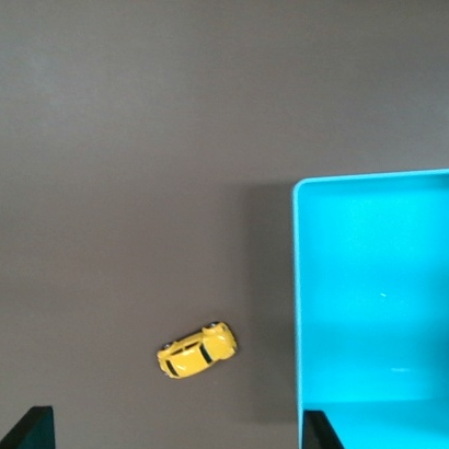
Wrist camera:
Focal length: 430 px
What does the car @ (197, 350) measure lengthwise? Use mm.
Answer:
107
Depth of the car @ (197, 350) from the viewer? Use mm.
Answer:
542
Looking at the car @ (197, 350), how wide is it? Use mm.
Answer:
47
